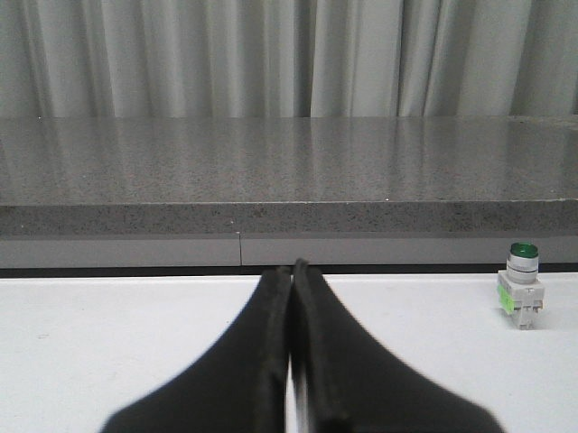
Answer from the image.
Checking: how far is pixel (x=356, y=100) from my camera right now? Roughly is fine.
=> about 42 inches
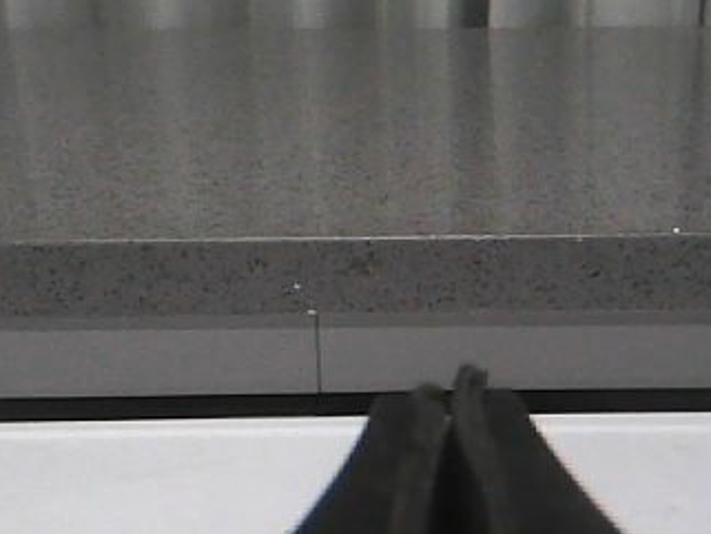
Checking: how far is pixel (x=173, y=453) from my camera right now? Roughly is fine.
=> about 21 inches
